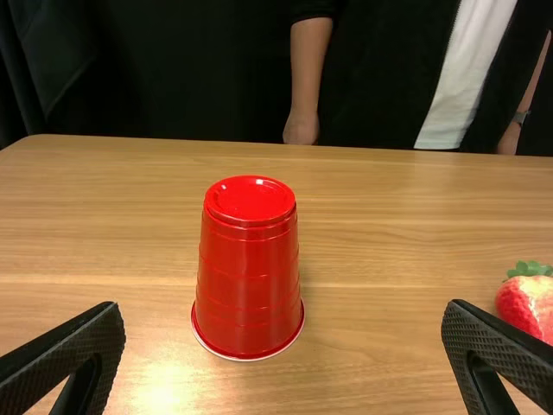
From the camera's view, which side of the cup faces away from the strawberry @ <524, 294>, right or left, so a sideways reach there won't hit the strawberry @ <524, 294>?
Left
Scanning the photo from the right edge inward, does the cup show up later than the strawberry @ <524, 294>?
Yes
